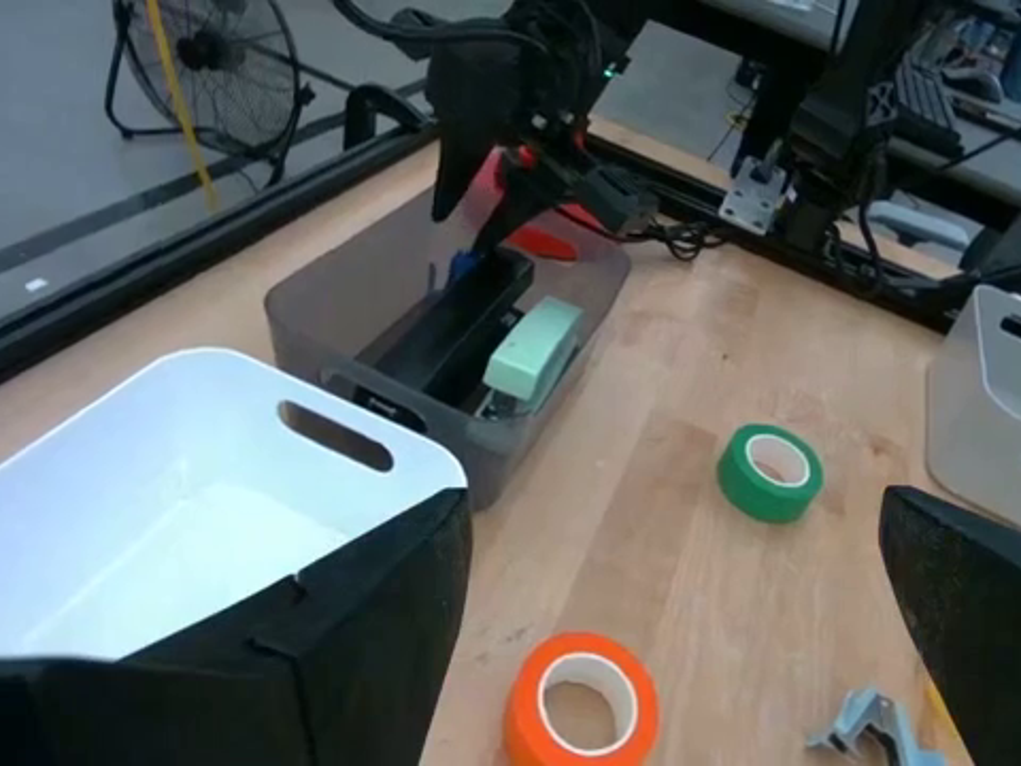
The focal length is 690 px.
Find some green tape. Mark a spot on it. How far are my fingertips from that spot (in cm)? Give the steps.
Where the fingertips would meet: at (673, 510), depth ≈ 11.0 cm
Green tape: at (766, 467), depth ≈ 43.7 cm
Ahead = object depth - fingertip depth = 43.7 - 11.0 = 32.7 cm
Right of the fingertips ≈ 9.0 cm
Down from the fingertips ≈ 3.0 cm
Total distance = √(ahead² + right² + down²) = √(32.7² + 9.0² + 3.0²) = 34.0 cm
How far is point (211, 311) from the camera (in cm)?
41.4
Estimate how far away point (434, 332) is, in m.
0.388
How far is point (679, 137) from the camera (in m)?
3.019
